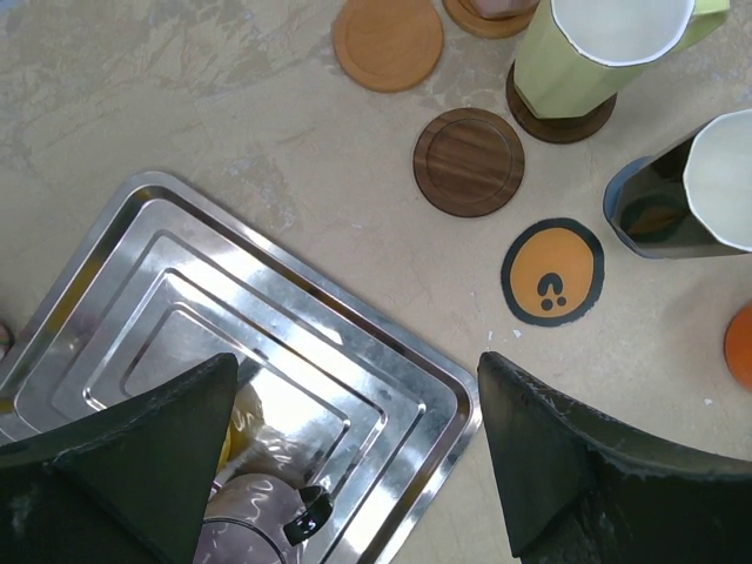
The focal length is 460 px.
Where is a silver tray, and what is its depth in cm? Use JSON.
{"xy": [170, 284], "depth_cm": 37.7}
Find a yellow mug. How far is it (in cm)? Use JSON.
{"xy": [583, 49], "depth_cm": 25.8}
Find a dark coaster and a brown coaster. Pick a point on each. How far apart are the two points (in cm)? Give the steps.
Dark coaster: at (570, 129), depth ≈ 37.0 cm
Brown coaster: at (468, 158), depth ≈ 37.0 cm
Gap across the image ≈ 8.7 cm
Depth gap = 37.0 - 37.0 = 0.0 cm
Distance = sqrt(gap across the image^2 + depth gap^2) = sqrt(8.7^2 + 0.0^2) = 8.7 cm
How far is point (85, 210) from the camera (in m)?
0.381
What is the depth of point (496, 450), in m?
0.124
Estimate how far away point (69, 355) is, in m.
0.376
